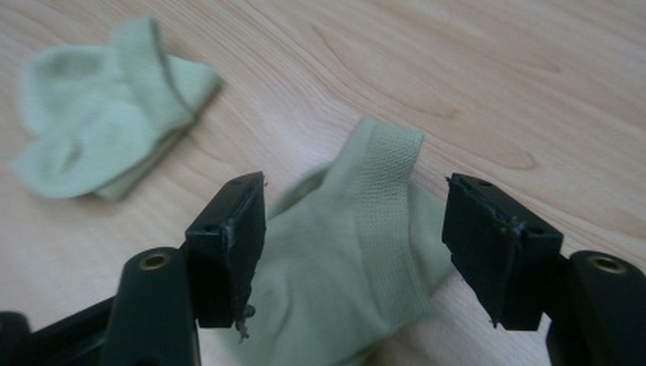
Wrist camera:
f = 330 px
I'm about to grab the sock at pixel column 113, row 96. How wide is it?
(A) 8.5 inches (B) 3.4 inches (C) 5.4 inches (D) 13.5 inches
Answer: (B)
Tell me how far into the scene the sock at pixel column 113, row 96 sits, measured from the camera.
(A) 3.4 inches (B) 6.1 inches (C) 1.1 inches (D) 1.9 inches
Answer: (B)
